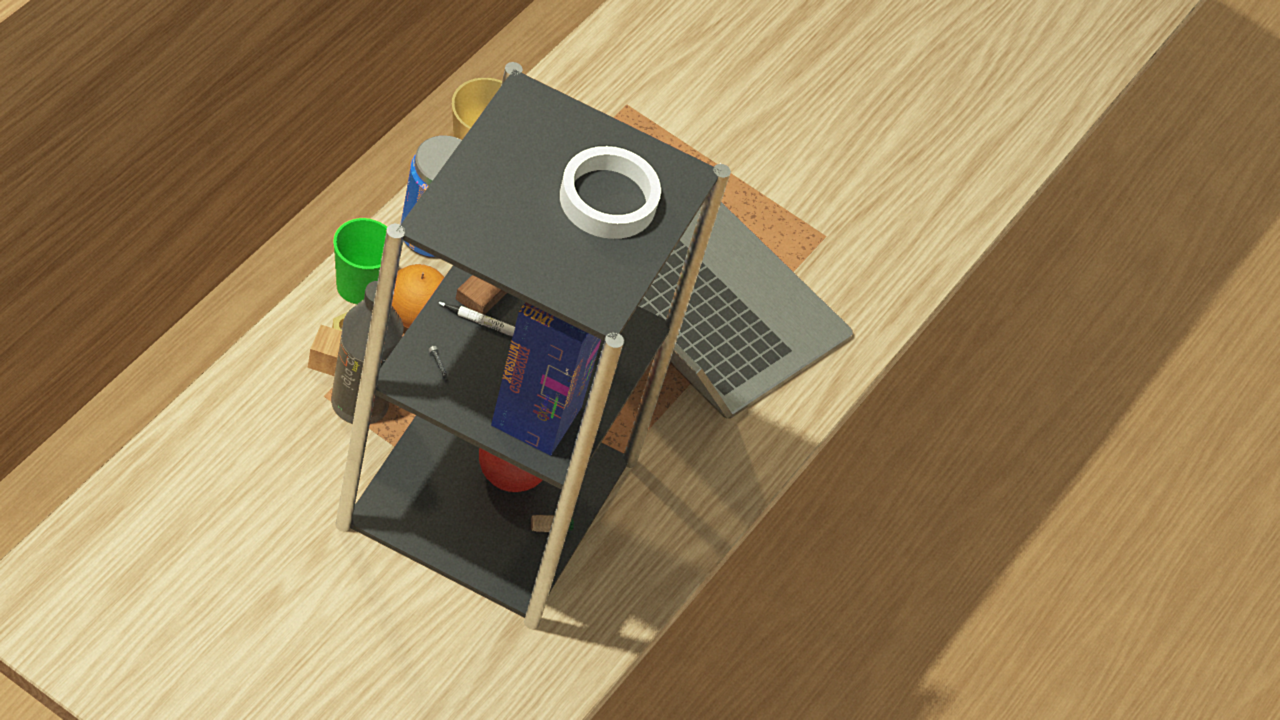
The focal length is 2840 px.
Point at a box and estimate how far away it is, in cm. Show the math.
Position in the image: (544, 378)
Edges: (505, 369), (585, 392)
Apparent span = sqrt((585 - 505)^2 + (392 - 369)^2) = 83 px
Physical span: about 8.7 cm
Distance = focal length * physical span / apparent span = 2840 * 8.7 / 83 = 297.7 cm
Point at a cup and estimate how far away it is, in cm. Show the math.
Position in the image: (358, 256)
Edges: (348, 301), (363, 218)
Apparent span = sqrt((363 - 348)^2 + (301 - 218)^2) = 84 px
Physical span: about 9.7 cm
Distance = focal length * physical span / apparent span = 2840 * 9.7 / 84 = 328.0 cm
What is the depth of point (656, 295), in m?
3.337
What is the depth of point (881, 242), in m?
3.465
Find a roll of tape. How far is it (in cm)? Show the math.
Position in the image: (616, 164)
Edges: (563, 181), (657, 204)
Apparent span = sqrt((657 - 563)^2 + (204 - 181)^2) = 97 px
Physical span: about 9.3 cm
Distance = focal length * physical span / apparent span = 2840 * 9.3 / 97 = 272.3 cm
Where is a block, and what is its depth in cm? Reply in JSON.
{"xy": [478, 295], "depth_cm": 294.9}
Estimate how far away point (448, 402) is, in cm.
288.6
